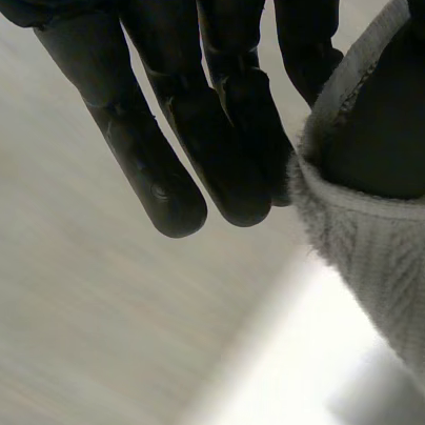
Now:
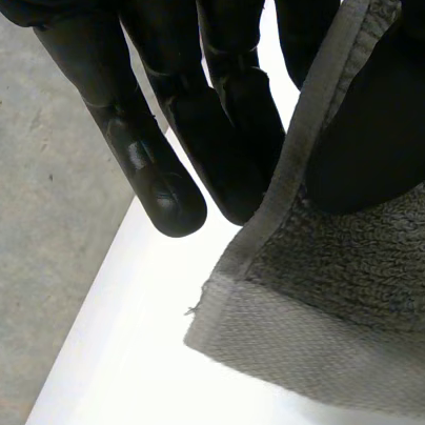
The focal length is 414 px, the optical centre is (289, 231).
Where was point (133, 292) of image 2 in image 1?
[285, 412]
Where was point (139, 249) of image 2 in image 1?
[293, 365]
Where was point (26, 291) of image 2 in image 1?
[187, 375]
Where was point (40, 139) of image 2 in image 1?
[225, 245]
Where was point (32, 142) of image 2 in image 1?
[219, 247]
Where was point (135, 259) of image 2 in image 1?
[288, 374]
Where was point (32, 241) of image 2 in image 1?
[201, 331]
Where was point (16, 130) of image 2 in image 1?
[209, 237]
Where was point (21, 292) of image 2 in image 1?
[183, 375]
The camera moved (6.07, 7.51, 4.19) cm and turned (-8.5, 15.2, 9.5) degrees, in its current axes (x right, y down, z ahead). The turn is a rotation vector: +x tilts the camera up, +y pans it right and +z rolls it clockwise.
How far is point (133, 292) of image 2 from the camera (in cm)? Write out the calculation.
Same point in image 1: (285, 412)
Lens distortion: small
With the camera's turn undone = (285, 412) rotated by (8.5, -15.2, -9.5) degrees = (201, 354)
Disparity in x = 201 - 133 = 68 px
Pixels from centre = 201 - 289 = -88 px
Depth = (focal length * move right - pixels from centre * move ahead) / disparity = (414 * 6.07 - (-88) * 4.19) / 68 = (2512.98 - (-368.72)) / 68 = 2881.7 / 68 = 42.4 cm
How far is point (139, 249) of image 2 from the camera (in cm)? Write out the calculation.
Same point in image 1: (293, 365)
Lens distortion: small
With the camera's turn undone = (293, 365) rotated by (8.5, -15.2, -9.5) degrees = (200, 309)
Disparity in x = 200 - 139 = 61 px
Pixels from centre = 200 - 289 = -89 px
Depth = (focal length * move right - pixels from centre * move ahead) / disparity = (414 * 6.07 - (-89) * 4.19) / 61 = (2512.98 - (-372.91)) / 61 = 2885.89 / 61 = 47.3 cm
